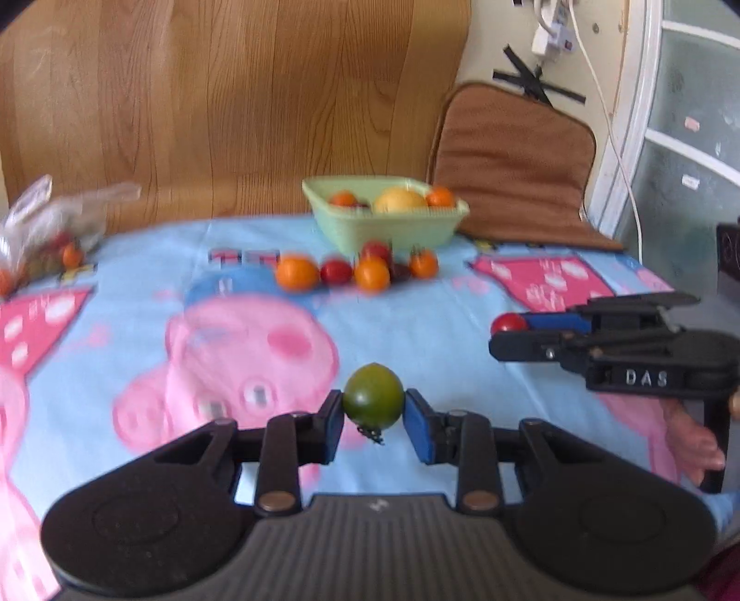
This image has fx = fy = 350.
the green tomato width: 2.7 centimeters
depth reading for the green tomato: 13.7 centimeters
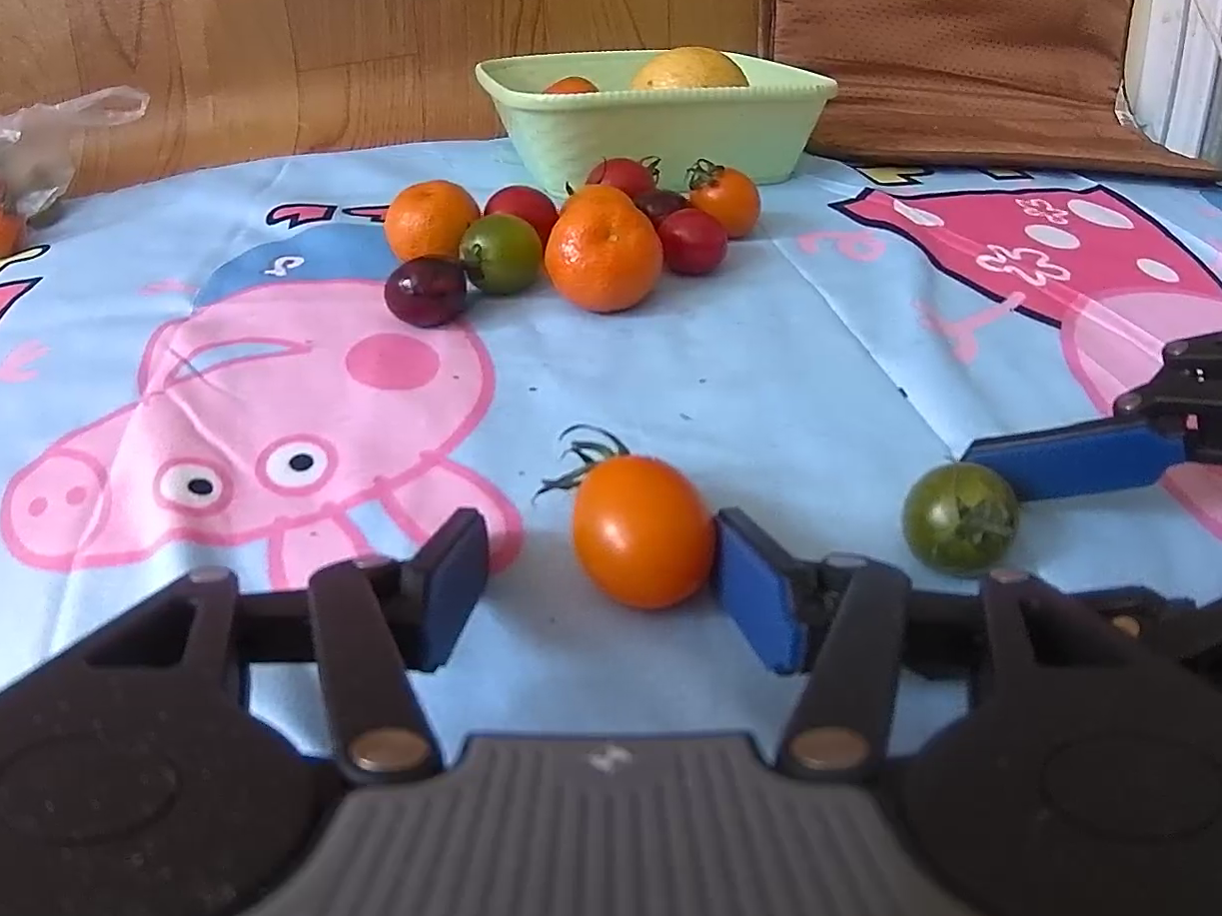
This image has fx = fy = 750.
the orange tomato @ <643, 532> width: 2.8 centimeters
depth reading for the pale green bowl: 32.9 centimeters
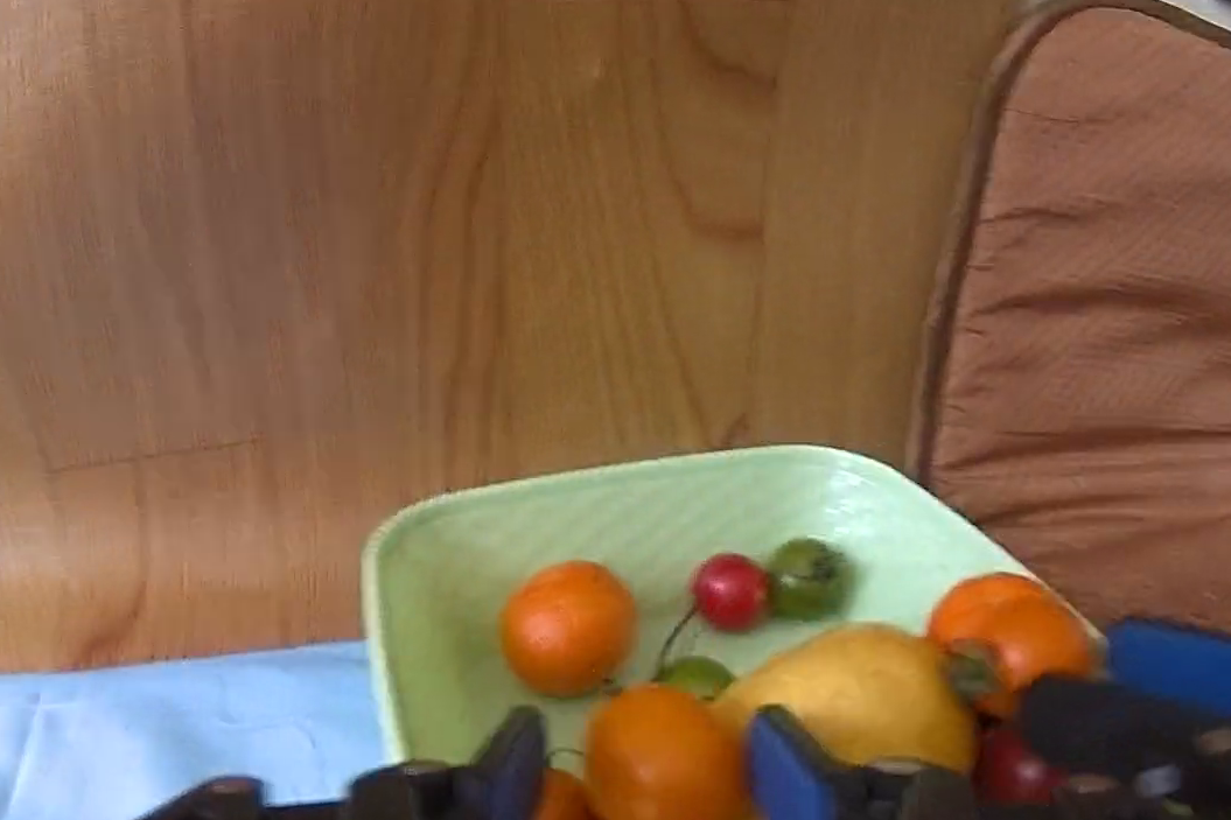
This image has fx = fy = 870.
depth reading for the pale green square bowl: 24.5 centimeters
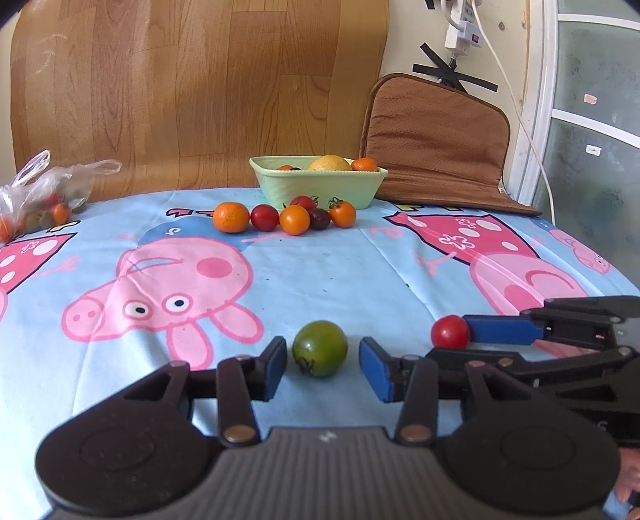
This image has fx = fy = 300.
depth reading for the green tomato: 14.2 centimeters
